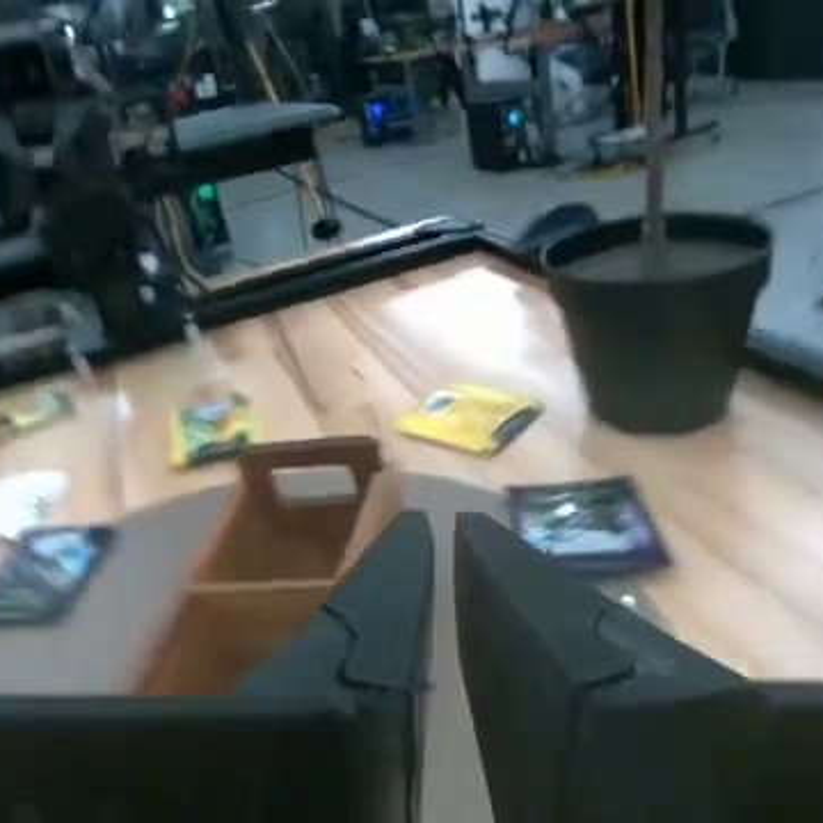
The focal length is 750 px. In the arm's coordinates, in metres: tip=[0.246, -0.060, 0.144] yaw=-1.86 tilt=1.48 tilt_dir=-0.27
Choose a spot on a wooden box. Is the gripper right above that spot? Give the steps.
Wooden box: pixel (286, 545)
Spot straight below the gripper: below the picture
Offset right in the picture: about -0.088 m
Offset up in the picture: about 0.214 m
Picture right, in the arm's axes = (cos(yaw), sin(yaw)) = (cos(-1.86), sin(-1.86)) = (-0.285, -0.958)
Picture up, in the arm's axes = (-sin(yaw), cos(yaw)) = (0.958, -0.285)
Move = offset right * picture right + offset up * picture up = -0.088 * (-0.285, -0.958) + 0.214 * (0.958, -0.285) = (0.230, 0.023) m
New position = tip + move = (0.246, -0.060) + (0.230, 0.023) = (0.476, -0.037) m
Length of the move = sqrt(0.230^2 + 0.023^2) = 0.231 m
Lined up (within 0.02 m)? 0.231 >= 0.02, so no
